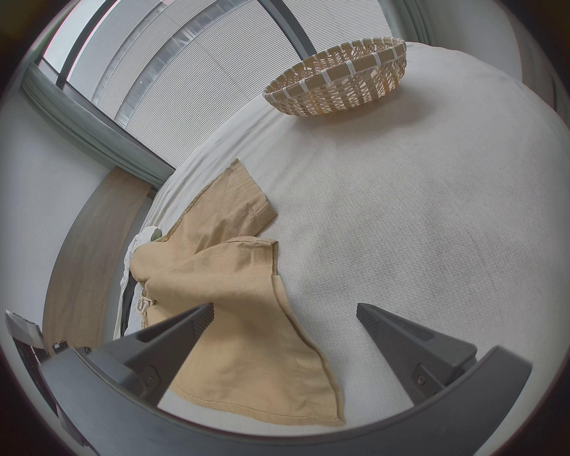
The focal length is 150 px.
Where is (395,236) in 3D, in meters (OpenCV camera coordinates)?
(0.084, 0.005, 0.100)

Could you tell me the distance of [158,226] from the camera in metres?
0.522

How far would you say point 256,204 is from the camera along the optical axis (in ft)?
0.614

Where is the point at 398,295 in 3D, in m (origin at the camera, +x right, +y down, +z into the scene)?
(0.076, 0.044, 0.083)

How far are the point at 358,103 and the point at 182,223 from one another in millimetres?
447

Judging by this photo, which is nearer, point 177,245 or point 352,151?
point 352,151

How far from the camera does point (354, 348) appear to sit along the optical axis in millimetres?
83

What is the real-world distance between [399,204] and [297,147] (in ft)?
0.568

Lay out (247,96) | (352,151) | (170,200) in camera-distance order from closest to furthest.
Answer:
(352,151)
(170,200)
(247,96)

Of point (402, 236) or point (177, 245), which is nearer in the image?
point (402, 236)

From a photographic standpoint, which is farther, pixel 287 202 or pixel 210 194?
pixel 210 194

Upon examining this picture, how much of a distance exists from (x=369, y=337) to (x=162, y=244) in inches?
18.20

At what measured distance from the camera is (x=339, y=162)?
0.161 metres

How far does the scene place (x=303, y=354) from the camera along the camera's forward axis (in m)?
0.094

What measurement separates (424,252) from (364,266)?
46 millimetres

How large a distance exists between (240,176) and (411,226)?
0.270 meters

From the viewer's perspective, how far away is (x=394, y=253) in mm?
96

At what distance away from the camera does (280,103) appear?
7.75 inches

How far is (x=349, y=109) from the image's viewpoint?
0.197 metres

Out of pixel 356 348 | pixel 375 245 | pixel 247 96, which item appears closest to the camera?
pixel 356 348

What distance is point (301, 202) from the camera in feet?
0.545

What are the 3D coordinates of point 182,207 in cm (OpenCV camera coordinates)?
(-31.6, -6.7, 42.1)

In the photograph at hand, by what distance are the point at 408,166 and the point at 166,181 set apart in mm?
1517
